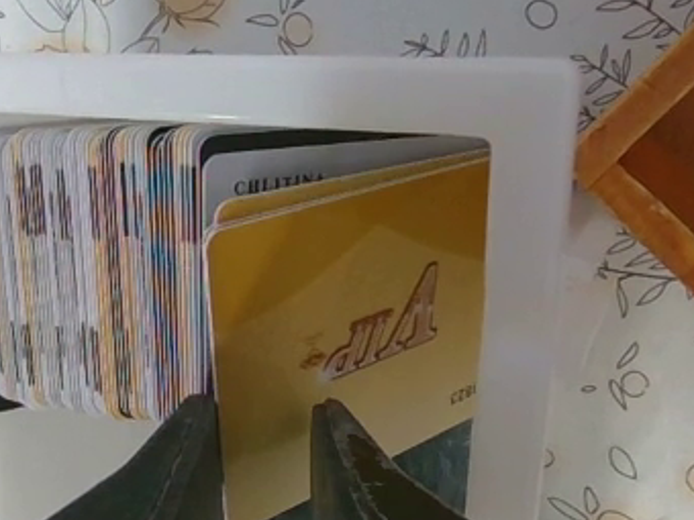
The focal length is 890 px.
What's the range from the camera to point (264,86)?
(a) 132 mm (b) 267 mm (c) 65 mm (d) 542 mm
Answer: a
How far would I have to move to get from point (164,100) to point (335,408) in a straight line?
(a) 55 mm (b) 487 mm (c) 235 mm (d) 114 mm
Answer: a
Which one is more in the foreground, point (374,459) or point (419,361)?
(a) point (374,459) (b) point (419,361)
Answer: a
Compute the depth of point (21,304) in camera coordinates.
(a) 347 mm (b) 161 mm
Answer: b
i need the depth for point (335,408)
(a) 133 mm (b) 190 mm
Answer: a
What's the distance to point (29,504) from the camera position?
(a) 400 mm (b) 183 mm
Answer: b
